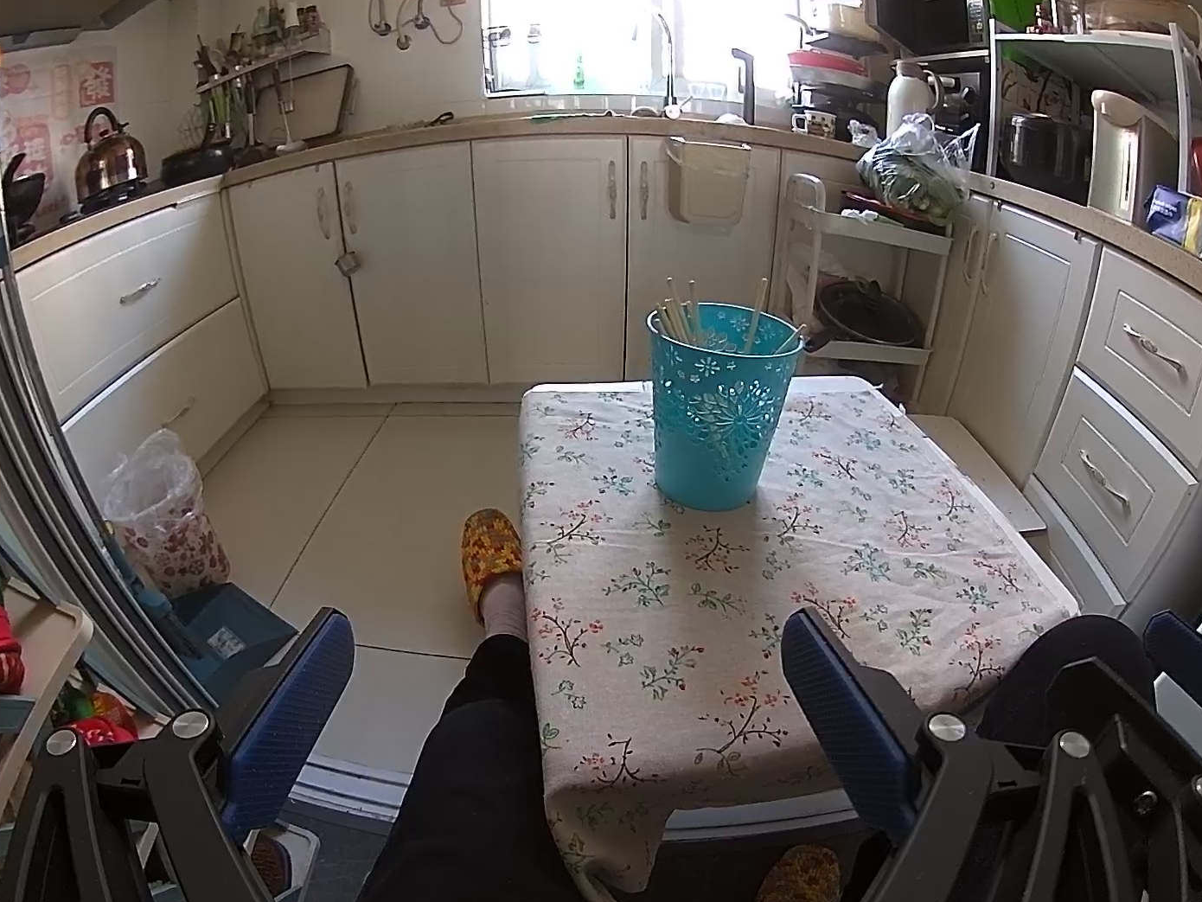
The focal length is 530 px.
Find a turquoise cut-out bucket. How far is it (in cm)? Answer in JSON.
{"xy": [719, 399], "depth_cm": 40.6}
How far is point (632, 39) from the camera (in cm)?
133.7
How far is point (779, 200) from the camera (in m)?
1.105
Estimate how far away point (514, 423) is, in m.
1.428
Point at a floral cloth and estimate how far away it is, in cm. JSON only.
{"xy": [661, 605], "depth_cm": 38.6}
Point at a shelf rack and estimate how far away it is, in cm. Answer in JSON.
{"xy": [806, 192], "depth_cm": 94.6}
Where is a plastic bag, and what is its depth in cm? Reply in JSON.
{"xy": [152, 500], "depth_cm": 78.7}
